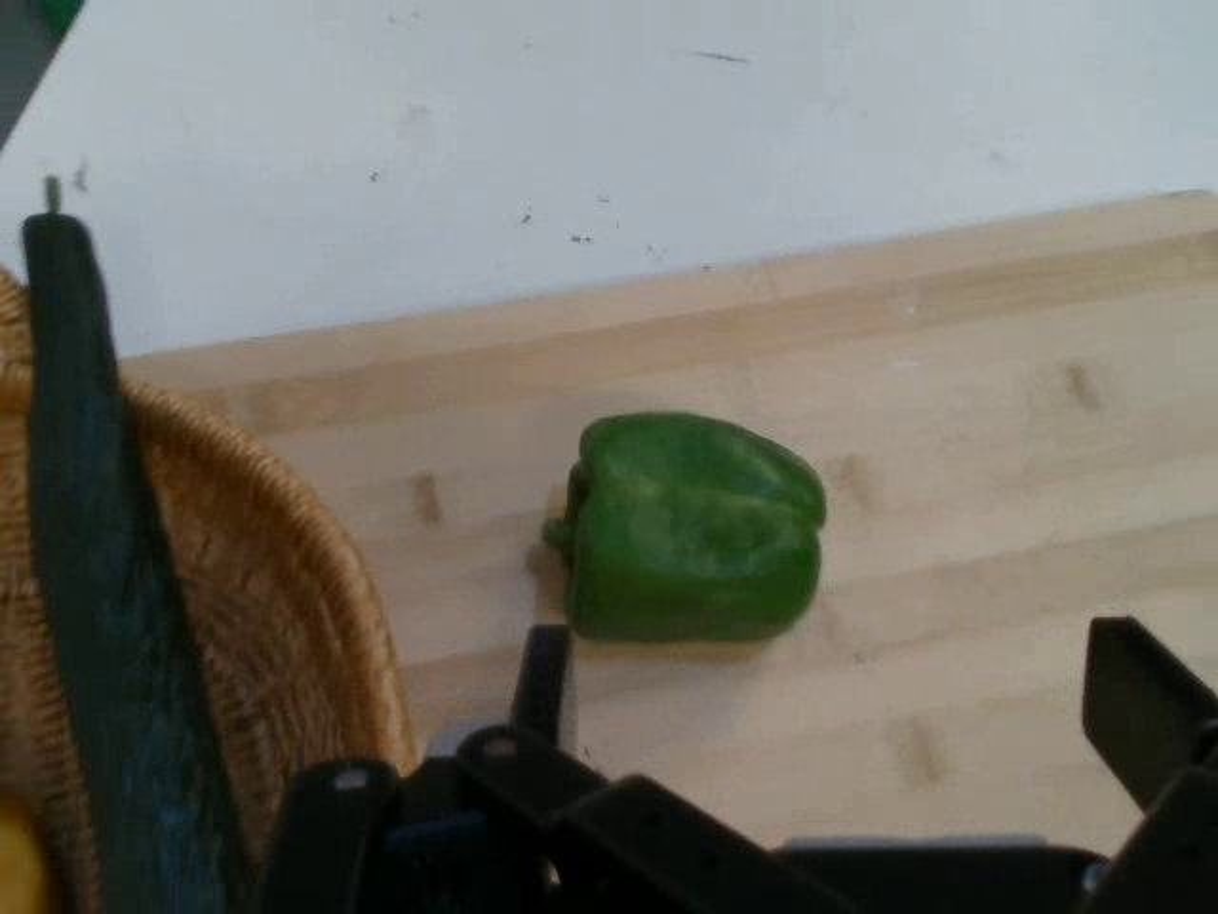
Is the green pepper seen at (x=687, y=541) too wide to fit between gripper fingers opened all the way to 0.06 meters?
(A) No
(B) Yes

B

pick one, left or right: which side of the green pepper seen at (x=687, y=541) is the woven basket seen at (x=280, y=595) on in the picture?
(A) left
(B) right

A

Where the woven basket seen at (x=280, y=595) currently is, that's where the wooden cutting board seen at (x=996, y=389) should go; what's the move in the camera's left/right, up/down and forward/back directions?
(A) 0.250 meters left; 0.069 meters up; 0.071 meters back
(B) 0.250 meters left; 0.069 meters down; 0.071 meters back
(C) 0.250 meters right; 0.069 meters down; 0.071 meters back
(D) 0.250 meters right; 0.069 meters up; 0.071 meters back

B

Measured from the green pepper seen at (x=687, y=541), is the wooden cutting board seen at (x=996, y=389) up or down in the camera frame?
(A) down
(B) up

B

